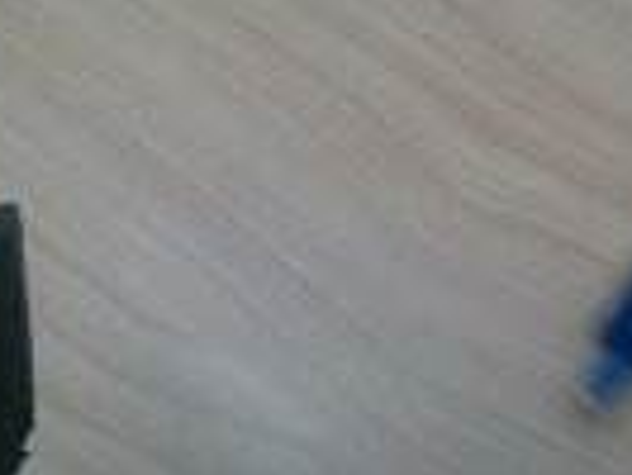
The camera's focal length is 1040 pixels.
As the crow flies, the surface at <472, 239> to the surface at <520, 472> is 1.6 inches.
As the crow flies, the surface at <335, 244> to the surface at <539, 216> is 1.4 inches.
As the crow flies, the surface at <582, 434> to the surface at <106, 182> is 3.5 inches.
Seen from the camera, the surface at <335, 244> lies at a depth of 6.8 inches.
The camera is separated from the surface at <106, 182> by 7.1 inches.
